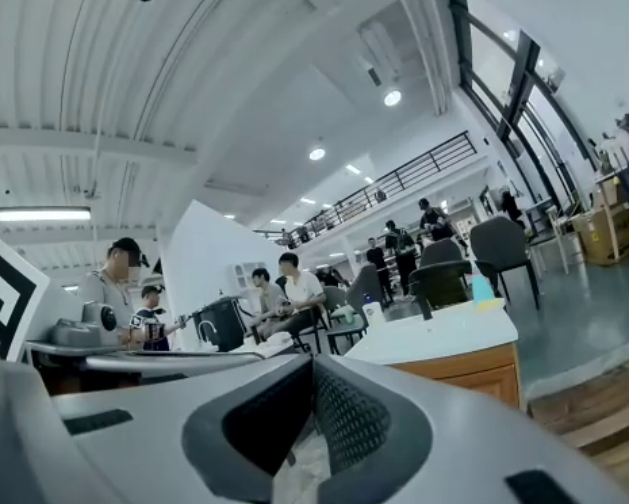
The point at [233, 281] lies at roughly 4.09m from the camera.
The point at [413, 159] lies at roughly 5.85m from the camera.
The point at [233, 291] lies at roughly 3.94m from the camera.
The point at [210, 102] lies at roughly 1.47m from the camera.
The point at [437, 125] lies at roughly 5.25m from the camera.
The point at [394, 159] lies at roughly 6.24m from the camera.
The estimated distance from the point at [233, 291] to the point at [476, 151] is 7.46m.
